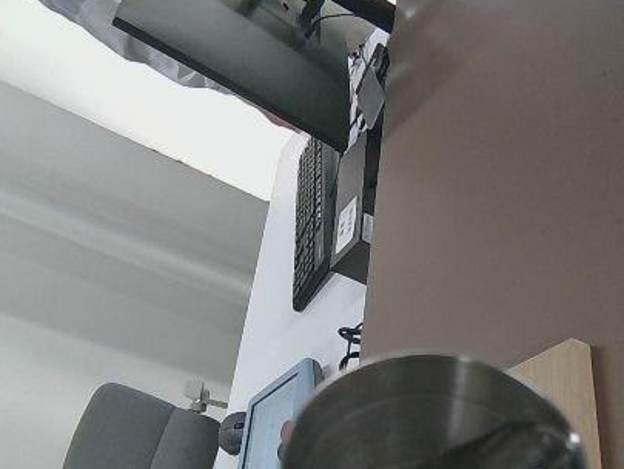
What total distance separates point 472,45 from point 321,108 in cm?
23.2

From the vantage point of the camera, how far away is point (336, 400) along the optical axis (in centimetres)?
19.2

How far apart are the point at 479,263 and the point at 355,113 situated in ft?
2.152

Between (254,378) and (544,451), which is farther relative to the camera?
(254,378)

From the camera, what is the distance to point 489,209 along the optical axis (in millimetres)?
627

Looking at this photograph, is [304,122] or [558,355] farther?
[304,122]

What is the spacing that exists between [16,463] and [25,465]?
2.8cm

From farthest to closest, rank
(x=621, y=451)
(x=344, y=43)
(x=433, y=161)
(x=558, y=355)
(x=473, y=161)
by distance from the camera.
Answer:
(x=344, y=43) → (x=433, y=161) → (x=473, y=161) → (x=558, y=355) → (x=621, y=451)

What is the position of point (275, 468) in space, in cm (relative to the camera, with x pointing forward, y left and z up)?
(100.8, 5.3, -33.3)

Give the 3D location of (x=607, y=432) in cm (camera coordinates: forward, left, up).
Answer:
(40.6, -17.5, -11.7)

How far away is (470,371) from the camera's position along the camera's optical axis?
0.190 meters

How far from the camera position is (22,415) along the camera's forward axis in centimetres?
236.0

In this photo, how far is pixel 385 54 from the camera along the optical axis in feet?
3.977

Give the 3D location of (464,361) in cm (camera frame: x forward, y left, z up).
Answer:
(19.0, -4.1, -3.4)

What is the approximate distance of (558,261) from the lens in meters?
0.512

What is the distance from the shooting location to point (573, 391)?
0.424 meters

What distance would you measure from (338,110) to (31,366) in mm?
1869

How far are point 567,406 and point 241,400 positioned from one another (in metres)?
0.980

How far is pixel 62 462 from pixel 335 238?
67.72 inches

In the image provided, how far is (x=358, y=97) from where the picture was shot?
4.023 feet

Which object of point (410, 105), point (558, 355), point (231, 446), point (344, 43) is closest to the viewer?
point (558, 355)

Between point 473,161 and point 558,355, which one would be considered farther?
point 473,161

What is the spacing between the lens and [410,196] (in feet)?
2.565
